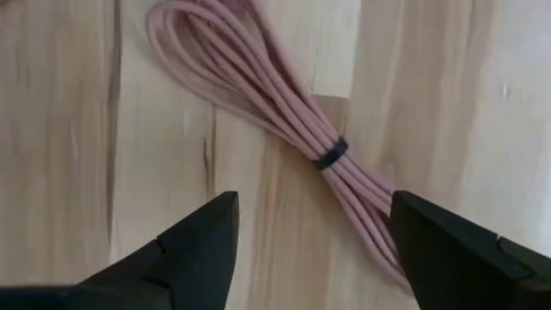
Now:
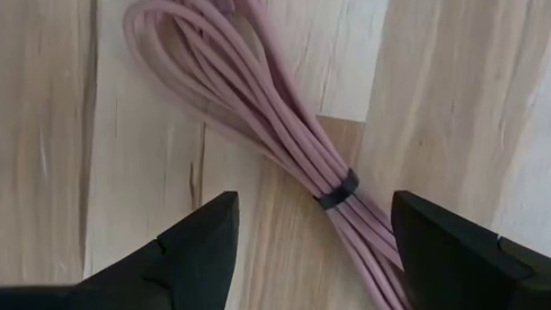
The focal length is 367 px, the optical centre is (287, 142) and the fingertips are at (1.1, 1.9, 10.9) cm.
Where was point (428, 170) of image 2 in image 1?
[406, 135]
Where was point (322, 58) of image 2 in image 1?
[312, 45]
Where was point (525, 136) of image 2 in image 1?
[482, 101]
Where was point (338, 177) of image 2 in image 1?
[333, 142]
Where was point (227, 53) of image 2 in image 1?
[235, 44]
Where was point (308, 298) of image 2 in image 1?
[311, 252]
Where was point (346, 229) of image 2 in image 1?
[339, 184]
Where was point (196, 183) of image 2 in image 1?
[209, 156]
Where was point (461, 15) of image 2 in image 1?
[421, 6]
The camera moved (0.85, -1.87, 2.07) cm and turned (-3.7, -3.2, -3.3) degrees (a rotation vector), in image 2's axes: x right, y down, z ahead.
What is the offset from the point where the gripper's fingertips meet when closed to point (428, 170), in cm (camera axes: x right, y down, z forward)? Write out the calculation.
In image 1: (406, 135)
Lens distortion: small
Without the rotation = (406, 135) rotated by (3.7, 3.2, 3.3) degrees = (430, 118)
Parallax in y = 118 - 170 = -52 px
Pixels from centre = 118 - 142 = -24 px
Depth = (focal length × move down - pixels from centre × move ahead) / parallax = (367 × (-1.87) - (-24) × 2.07) / (-52) = (-686.29 - (-49.68)) / (-52) = -636.61 / (-52) = 12.2 cm
Right of the camera = (x - centre x) × depth / focal length = (428 - 287) × 12.2 / 367 = 4.7 cm
Down from the camera = (y - centre y) × depth / focal length = (170 - 142) × 12.2 / 367 = 0.9 cm
Offset = (right, down, depth) - fingertips = (4.7, 0.9, 12.2) - (1.1, 1.9, 10.9) = (3.6, -1.0, 1.3) cm
Is that point where the fingertips would close? no
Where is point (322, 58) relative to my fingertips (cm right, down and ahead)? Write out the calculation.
In image 1: (312, 45)
Lens distortion: small
Without the rotation = (312, 45) rotated by (3.7, 3.2, 3.3) degrees = (340, 21)
Parallax in y = 21 - 58 = -37 px
Pixels from centre = 21 - 142 = -121 px
Depth = (focal length × move down - pixels from centre × move ahead) / parallax = (367 × (-1.87) - (-121) × 2.07) / (-37) = (-686.29 - (-250.47)) / (-37) = -435.82 / (-37) = 11.8 cm
Right of the camera = (x - centre x) × depth / focal length = (322 - 287) × 11.8 / 367 = 1.1 cm
Down from the camera = (y - centre y) × depth / focal length = (58 - 142) × 11.8 / 367 = -2.7 cm
Offset = (right, down, depth) - fingertips = (1.1, -2.7, 11.8) - (1.1, 1.9, 10.9) = (0.0, -4.6, 0.9) cm
Is that point where the fingertips would close? no
